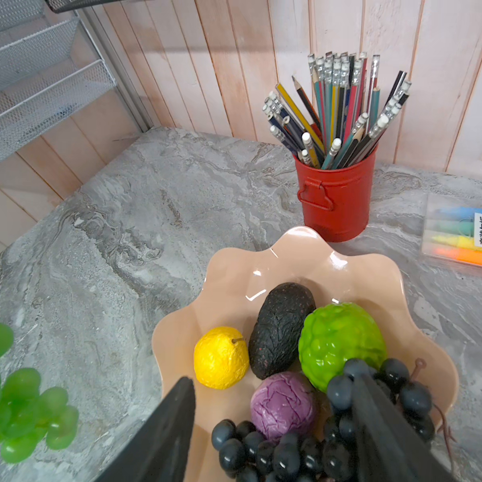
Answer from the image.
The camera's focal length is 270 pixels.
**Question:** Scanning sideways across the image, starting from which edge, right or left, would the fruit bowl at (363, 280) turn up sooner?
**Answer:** Right

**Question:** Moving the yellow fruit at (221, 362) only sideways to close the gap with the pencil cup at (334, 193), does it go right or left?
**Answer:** Right

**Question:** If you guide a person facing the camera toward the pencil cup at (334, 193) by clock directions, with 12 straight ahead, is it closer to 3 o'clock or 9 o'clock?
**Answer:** 9 o'clock

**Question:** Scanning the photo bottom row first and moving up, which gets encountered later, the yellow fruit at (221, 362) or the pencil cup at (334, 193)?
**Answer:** The pencil cup

